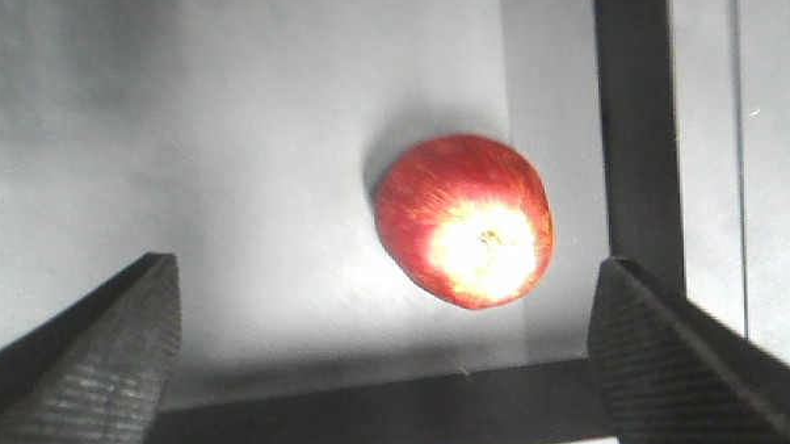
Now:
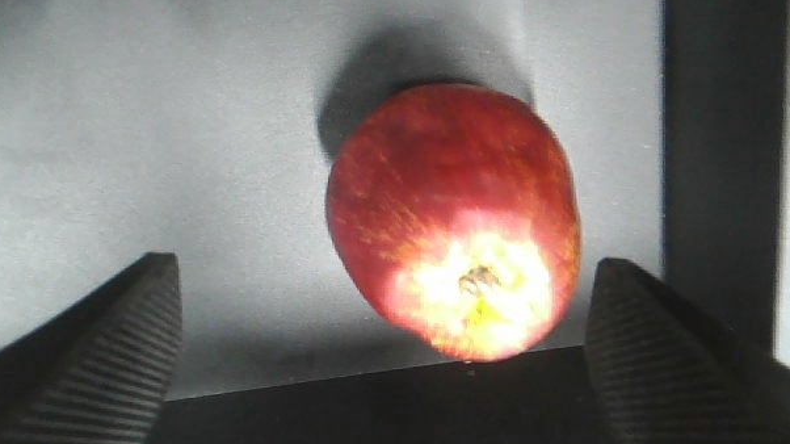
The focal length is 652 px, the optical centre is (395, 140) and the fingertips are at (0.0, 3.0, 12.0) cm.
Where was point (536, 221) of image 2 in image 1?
[524, 200]
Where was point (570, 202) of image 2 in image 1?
[544, 197]
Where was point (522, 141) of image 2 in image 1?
[513, 160]
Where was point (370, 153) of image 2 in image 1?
[412, 167]
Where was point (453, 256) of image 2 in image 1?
[472, 221]
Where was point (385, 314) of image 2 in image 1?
[424, 267]
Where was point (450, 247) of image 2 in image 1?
[471, 213]
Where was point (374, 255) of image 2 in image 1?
[418, 224]
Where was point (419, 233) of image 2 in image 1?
[451, 205]
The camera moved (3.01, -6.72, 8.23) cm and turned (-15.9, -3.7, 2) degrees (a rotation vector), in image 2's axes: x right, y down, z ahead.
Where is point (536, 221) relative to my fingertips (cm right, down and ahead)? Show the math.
Same point in image 1: (524, 200)
Lens distortion: small
With the camera's turn undone = (524, 200) rotated by (15.9, 3.7, -2) degrees = (570, 11)
Parallax in y = 11 - 221 = -210 px
Pixels from centre = 11 - 140 = -129 px
Depth = (focal length * move down - pixels from centre * move ahead) / parallax = (652 * (-6.72) - (-129) * 8.23) / (-210) = (-4381.44 - (-1061.67)) / (-210) = -3319.77 / (-210) = 15.8 cm
Right of the camera = (x - centre x) * depth / focal length = (536 - 395) * 15.8 / 652 = 3.4 cm
Down from the camera = (y - centre y) * depth / focal length = (221 - 140) * 15.8 / 652 = 2.0 cm
Offset = (right, down, depth) - fingertips = (3.4, 2.0, 15.8) - (0.0, 3.0, 12.0) = (3.4, -1.0, 3.8) cm
Would closing now pinch that exact spot? no
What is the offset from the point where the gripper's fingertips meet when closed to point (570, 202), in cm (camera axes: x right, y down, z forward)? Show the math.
Same point in image 1: (544, 197)
Lens distortion: small
With the camera's turn undone = (544, 197) rotated by (15.9, 3.7, -2) degrees = (591, 8)
Parallax in y = 8 - 202 = -194 px
Pixels from centre = 8 - 140 = -132 px
Depth = (focal length * move down - pixels from centre * move ahead) / parallax = (652 * (-6.72) - (-132) * 8.23) / (-194) = (-4381.44 - (-1086.36)) / (-194) = -3295.08 / (-194) = 17.0 cm
Right of the camera = (x - centre x) * depth / focal length = (570 - 395) * 17.0 / 652 = 4.6 cm
Down from the camera = (y - centre y) * depth / focal length = (202 - 140) * 17.0 / 652 = 1.6 cm
Offset = (right, down, depth) - fingertips = (4.6, 1.6, 17.0) - (0.0, 3.0, 12.0) = (4.6, -1.4, 5.0) cm
Would closing now pinch that exact spot? no
